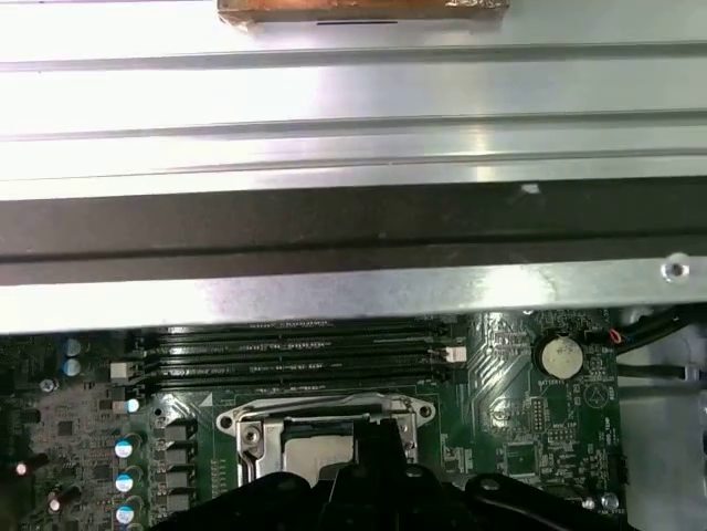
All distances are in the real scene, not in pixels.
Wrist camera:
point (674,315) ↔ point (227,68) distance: 10.5 inches
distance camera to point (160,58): 9.0 inches
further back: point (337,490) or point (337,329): point (337,329)
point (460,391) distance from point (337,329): 2.6 inches
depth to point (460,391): 8.3 inches
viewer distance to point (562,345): 8.2 inches
